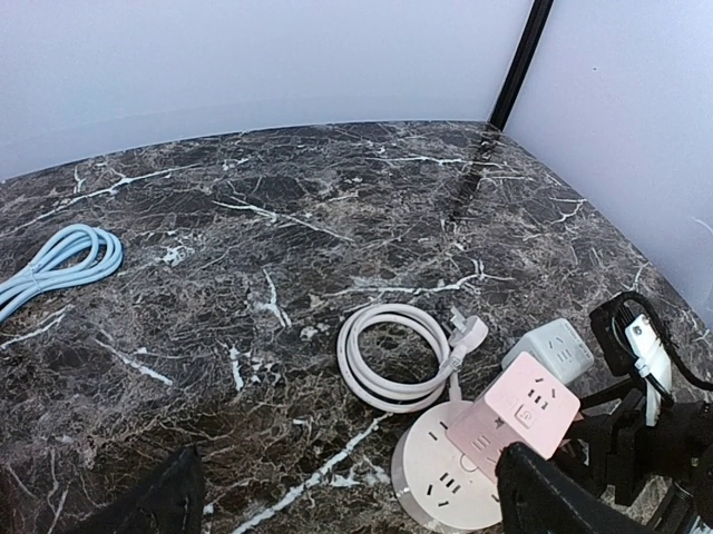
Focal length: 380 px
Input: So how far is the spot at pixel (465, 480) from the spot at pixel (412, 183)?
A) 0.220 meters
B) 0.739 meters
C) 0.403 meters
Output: C
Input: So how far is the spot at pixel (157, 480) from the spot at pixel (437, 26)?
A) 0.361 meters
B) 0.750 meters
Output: B
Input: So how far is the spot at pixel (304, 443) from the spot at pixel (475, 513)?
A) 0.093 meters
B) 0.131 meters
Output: B
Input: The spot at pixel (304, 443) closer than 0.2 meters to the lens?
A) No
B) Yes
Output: A
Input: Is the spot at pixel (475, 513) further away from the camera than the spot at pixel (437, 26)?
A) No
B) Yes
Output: A
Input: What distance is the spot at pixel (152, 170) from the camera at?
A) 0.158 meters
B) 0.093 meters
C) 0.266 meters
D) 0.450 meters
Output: D
